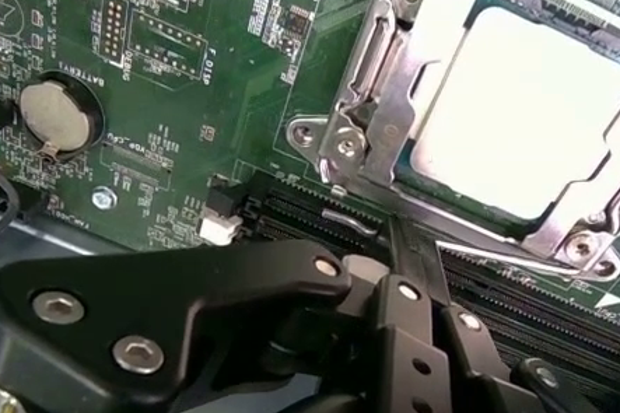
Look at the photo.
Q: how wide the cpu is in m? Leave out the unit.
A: 0.043
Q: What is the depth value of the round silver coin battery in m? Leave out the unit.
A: 0.153
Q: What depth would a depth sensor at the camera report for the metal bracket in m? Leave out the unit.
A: 0.137
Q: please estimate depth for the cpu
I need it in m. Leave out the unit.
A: 0.129
